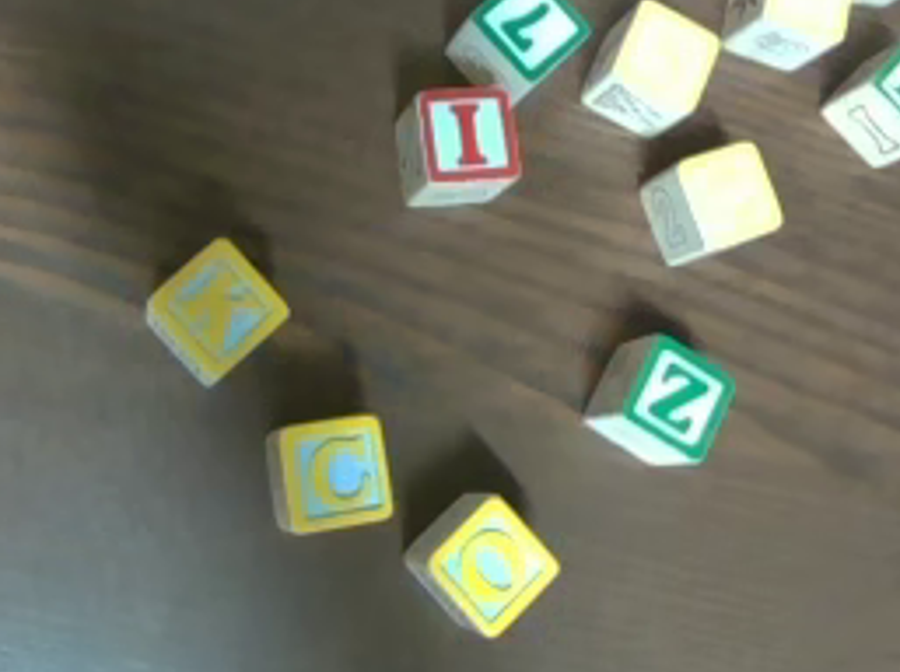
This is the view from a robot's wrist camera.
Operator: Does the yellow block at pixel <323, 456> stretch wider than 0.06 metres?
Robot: no
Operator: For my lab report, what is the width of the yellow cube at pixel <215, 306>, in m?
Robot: approx. 0.032 metres
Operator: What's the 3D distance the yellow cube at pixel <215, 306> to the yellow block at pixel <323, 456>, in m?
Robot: approx. 0.053 metres
